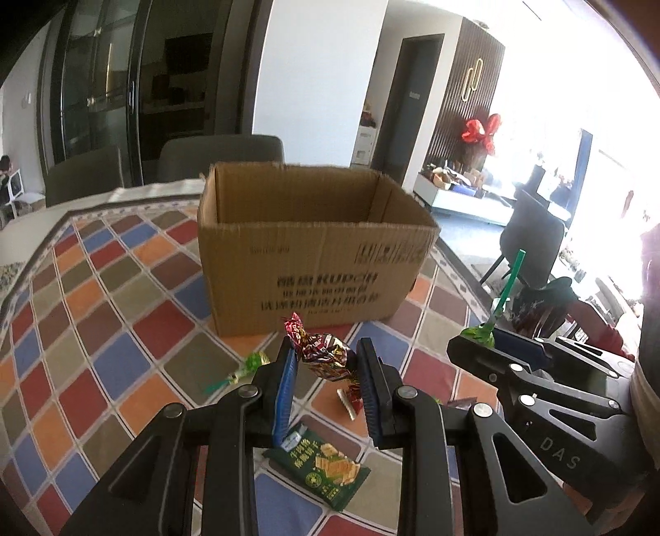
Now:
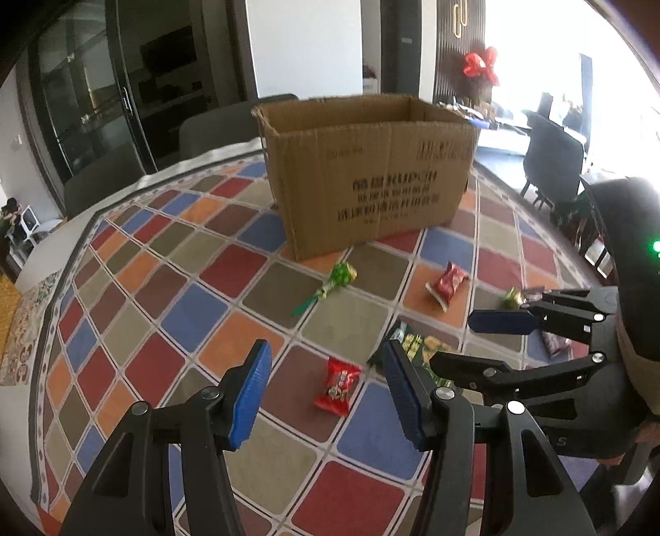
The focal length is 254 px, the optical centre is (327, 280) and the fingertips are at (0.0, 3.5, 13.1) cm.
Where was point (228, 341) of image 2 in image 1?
[145, 400]
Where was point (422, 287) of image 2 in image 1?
[334, 391]
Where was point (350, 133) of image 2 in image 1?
[277, 232]
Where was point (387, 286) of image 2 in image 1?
[299, 384]
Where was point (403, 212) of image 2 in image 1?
[334, 309]
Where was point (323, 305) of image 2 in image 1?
[233, 390]
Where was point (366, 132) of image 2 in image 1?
[295, 233]
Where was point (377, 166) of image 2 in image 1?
[306, 265]
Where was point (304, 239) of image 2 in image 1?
[226, 320]
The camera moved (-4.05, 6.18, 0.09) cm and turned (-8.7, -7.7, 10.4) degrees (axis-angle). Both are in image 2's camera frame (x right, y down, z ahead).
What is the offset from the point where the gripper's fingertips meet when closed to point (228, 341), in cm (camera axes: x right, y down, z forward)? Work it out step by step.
In image 1: (145, 400)
Lens distortion: too large to triangulate
Estimated depth ≈ 23.0 cm
Right of the camera ≈ -9.6 cm
Down from the camera ≈ 5.9 cm
From the fingertips = (right, down, depth) - fingertips = (-9.6, 5.9, 23.0) - (0.0, 3.5, 13.1) = (-9.6, 2.4, 9.9) cm
Is that point where the fingertips would close? no
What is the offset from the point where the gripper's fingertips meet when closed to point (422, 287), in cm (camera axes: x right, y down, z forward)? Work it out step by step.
In image 1: (334, 391)
Lens distortion: too large to triangulate
Estimated depth ≈ 25.9 cm
Right of the camera ≈ 10.2 cm
Down from the camera ≈ 0.8 cm
From the fingertips = (right, down, depth) - fingertips = (10.2, 0.8, 25.9) - (0.0, 3.5, 13.1) = (10.2, -2.7, 12.8) cm
Is that point where the fingertips would close? no
